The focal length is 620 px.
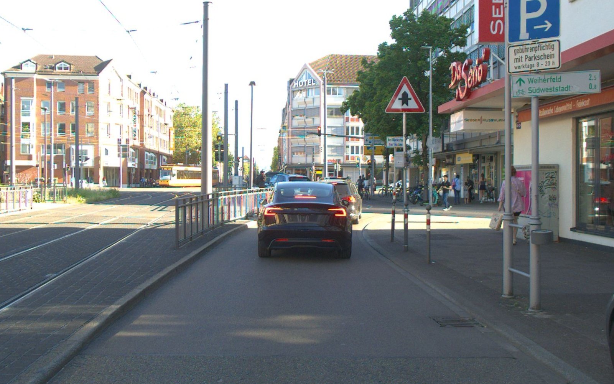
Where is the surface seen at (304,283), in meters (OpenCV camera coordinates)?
(-0.04, 1.29, 9.18)

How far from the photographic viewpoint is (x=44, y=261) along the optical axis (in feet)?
34.8

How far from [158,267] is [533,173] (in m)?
9.31

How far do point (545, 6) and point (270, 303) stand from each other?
4.64 metres

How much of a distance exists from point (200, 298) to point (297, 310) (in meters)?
1.44

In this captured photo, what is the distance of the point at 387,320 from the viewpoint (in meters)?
6.82

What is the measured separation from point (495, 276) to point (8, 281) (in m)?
7.12

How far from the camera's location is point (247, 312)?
7.14 meters

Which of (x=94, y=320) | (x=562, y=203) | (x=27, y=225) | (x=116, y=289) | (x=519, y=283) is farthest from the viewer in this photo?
(x=27, y=225)

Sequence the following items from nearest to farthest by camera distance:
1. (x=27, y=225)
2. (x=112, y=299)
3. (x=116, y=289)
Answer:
(x=112, y=299) < (x=116, y=289) < (x=27, y=225)

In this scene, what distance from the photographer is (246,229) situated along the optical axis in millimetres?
17945

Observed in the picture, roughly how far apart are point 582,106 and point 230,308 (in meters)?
8.95

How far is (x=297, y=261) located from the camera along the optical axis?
11.6m

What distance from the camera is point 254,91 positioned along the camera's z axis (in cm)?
2209

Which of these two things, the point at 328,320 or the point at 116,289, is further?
the point at 116,289

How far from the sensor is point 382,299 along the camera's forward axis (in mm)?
8142

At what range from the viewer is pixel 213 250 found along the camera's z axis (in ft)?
42.6

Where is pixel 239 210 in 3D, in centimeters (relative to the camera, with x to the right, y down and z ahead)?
(-216, 55, 1983)

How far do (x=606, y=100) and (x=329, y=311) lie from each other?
7.60 meters

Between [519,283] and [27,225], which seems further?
[27,225]

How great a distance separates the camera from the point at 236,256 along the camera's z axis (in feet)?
40.0

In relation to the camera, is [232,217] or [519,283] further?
[232,217]

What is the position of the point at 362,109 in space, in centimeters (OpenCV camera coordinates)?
(418, -591, 4671)
